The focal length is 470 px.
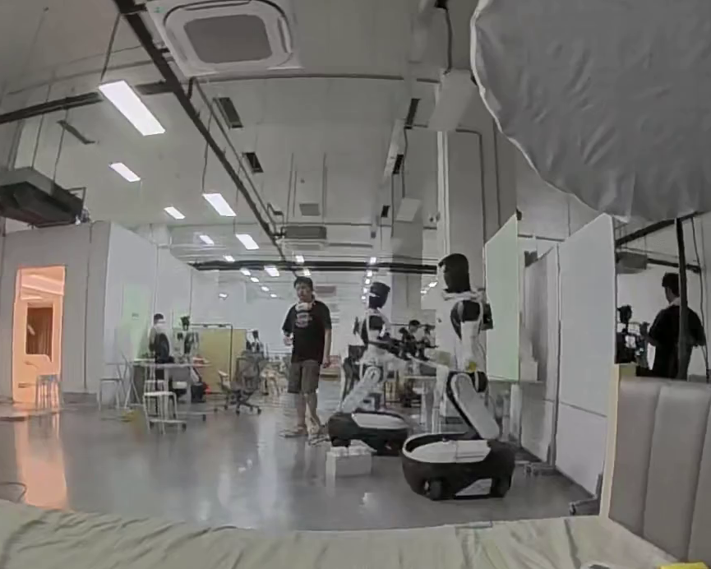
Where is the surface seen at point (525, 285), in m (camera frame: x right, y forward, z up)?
(1.619, 4.300, 0.029)

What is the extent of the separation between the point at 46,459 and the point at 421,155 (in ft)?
21.757

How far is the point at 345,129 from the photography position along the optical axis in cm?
762.4

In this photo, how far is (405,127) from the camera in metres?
7.120

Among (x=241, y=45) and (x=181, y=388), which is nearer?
(x=241, y=45)

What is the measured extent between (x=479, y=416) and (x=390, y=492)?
0.770 meters

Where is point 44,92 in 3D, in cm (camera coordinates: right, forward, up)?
(-414.3, 523.6, 284.8)

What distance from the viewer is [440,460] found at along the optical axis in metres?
2.636

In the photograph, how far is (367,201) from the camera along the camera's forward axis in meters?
8.236

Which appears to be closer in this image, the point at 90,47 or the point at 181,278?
the point at 90,47

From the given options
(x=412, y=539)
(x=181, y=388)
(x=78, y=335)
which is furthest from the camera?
(x=78, y=335)

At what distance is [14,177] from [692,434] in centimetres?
776.3

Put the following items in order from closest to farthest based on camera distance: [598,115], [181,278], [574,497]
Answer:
1. [598,115]
2. [574,497]
3. [181,278]

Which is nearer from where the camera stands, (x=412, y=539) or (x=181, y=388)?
(x=412, y=539)

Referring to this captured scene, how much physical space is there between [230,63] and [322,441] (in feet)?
12.047

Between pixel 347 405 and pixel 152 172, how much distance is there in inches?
230.60

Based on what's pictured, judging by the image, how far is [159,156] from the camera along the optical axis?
7329 mm

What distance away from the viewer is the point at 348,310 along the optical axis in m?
7.576

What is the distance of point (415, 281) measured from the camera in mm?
7637

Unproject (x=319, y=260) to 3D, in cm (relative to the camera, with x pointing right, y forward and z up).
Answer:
(-60.1, 784.5, 41.5)

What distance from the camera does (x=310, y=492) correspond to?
2855 mm

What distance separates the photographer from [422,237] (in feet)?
25.649

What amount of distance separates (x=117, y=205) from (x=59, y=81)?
280.7 centimetres
